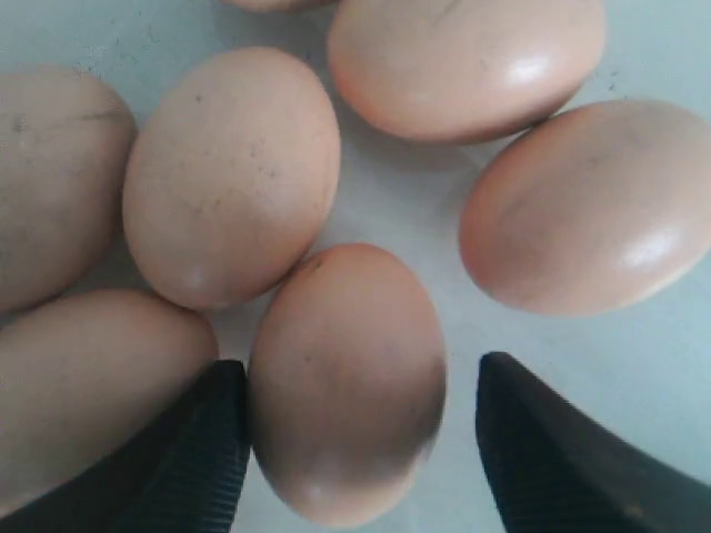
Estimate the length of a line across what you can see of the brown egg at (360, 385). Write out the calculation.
Physical size ~ 3.9 cm
Endpoints: (249, 385), (444, 385)
Size in the image = 444 - 249 = 195 px
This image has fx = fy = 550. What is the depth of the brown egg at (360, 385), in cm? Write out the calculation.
Distance = focal length * physical size / size in the image = 550 * 3.9 / 195 = 11.0 cm
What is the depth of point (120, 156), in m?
0.114
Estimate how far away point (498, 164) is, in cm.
11.8
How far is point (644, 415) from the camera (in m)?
0.153
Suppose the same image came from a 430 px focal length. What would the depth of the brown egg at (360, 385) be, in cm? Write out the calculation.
Distance = focal length * physical size / size in the image = 430 * 3.9 / 195 = 8.6 cm
